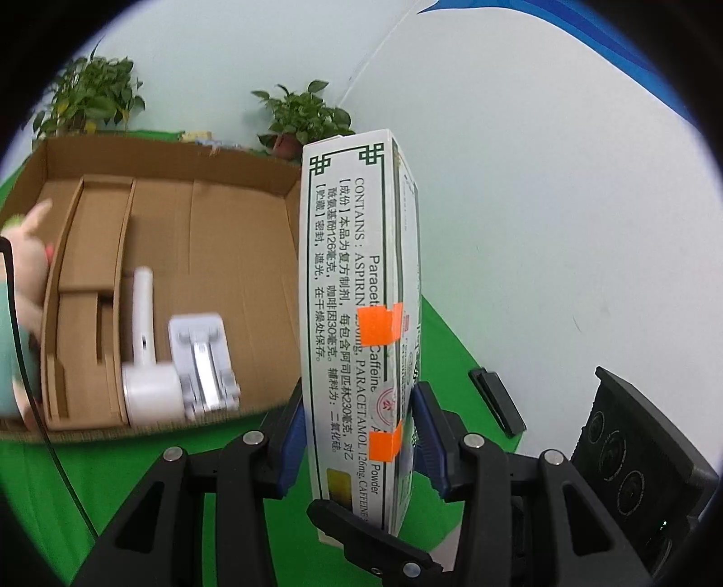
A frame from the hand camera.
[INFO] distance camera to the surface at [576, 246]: 42.6 cm
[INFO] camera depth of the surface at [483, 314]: 59.7 cm
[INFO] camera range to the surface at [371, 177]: 8.9 cm
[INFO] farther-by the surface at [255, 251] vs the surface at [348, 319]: 26.0 cm
